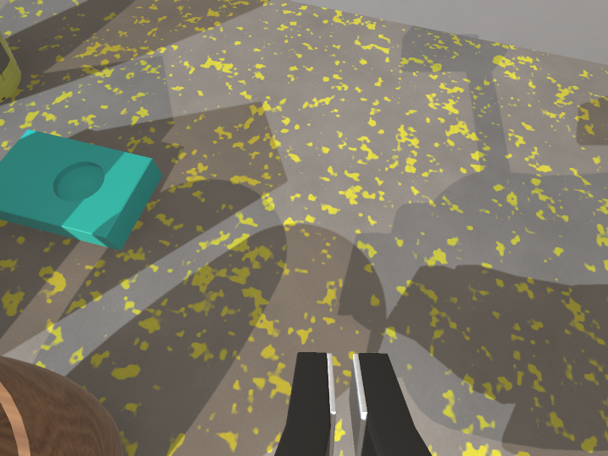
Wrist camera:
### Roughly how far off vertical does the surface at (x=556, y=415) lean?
~90 degrees

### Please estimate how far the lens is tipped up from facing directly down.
~27 degrees

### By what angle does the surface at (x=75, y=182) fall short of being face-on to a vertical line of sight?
~0 degrees

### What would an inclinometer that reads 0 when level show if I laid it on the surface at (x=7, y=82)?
~76 degrees

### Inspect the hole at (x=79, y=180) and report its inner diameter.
~23mm

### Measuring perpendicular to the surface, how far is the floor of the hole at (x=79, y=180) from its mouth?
~3mm

